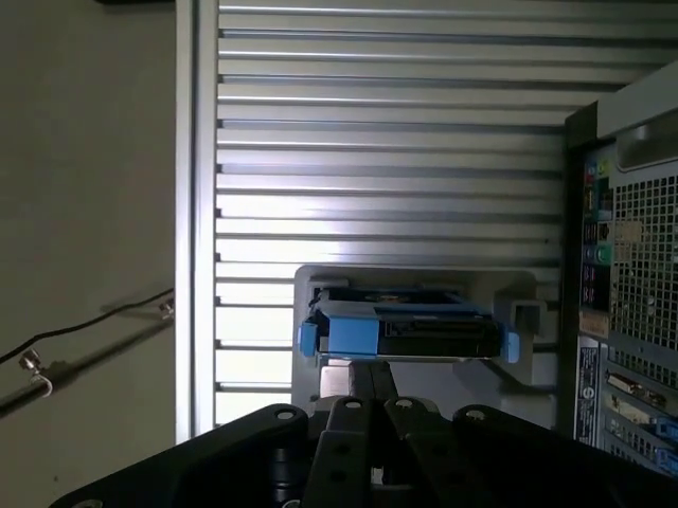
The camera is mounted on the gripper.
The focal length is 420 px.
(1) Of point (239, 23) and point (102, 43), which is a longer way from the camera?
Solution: Point (102, 43)
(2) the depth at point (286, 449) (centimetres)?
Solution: 10.5 cm
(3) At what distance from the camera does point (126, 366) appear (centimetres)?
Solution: 116.0 cm
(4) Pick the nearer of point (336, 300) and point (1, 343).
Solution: Point (336, 300)
